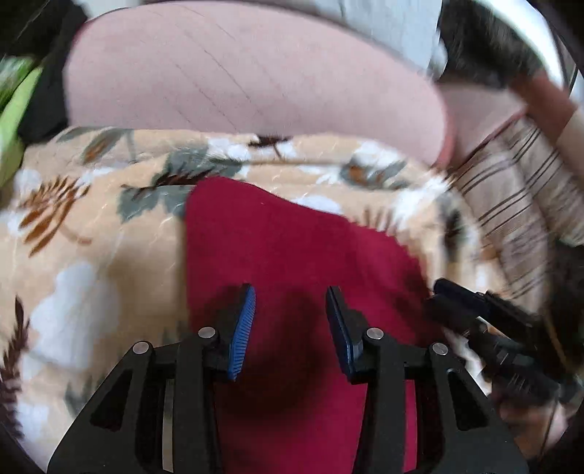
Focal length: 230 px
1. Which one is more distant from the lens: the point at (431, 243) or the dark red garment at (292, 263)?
the point at (431, 243)
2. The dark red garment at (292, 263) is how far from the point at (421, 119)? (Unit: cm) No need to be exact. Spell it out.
thirty-five centimetres
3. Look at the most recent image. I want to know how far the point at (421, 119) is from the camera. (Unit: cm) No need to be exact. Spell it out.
thirty centimetres
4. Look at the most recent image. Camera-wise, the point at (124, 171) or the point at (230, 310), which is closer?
the point at (230, 310)
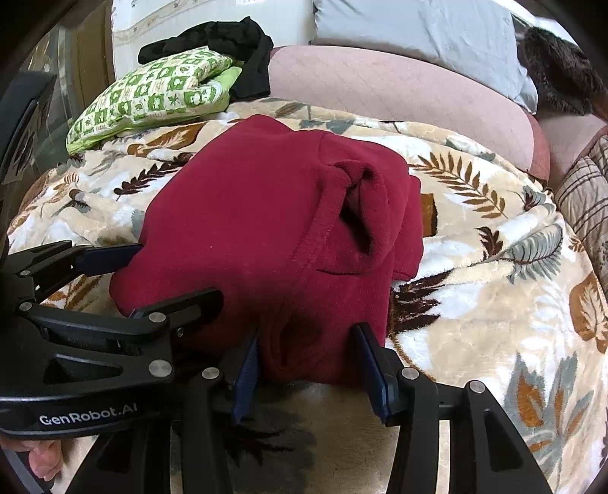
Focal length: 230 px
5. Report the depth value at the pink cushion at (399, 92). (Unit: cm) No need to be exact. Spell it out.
thirty-three centimetres
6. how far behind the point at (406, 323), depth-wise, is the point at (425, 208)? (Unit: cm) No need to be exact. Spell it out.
nine centimetres
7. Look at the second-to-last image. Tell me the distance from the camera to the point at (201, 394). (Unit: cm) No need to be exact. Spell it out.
five centimetres
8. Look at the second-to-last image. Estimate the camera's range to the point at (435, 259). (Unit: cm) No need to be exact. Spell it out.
twenty-five centimetres
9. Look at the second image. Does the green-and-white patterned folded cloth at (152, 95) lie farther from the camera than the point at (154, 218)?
yes
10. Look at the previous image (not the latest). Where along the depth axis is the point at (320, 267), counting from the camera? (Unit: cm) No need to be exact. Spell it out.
sixteen centimetres
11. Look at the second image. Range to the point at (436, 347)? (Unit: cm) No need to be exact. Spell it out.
twelve centimetres
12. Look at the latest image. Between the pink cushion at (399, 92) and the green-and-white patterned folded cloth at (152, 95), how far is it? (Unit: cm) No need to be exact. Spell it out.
forty-nine centimetres
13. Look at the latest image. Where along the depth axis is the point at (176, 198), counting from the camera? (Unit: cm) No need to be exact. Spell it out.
fourteen centimetres
